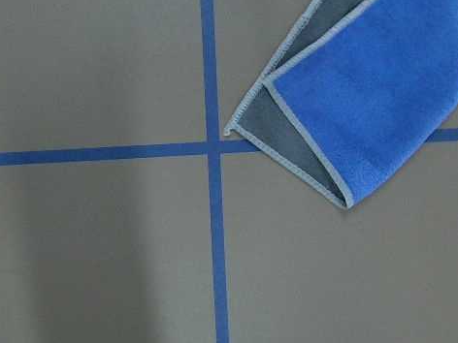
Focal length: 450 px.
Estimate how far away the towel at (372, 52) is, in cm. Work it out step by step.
Physical span ≈ 13.2 cm
Opposite edges: (308, 8), (453, 108)
Apparent span = √((453 − 308)² + (108 − 8)²) = 176 px
Depth = focal length × physical span ÷ apparent span = 450 × 13.2 ÷ 176 = 33.8 cm
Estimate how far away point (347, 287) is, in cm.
35.5
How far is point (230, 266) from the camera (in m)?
0.356
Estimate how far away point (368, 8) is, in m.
0.333
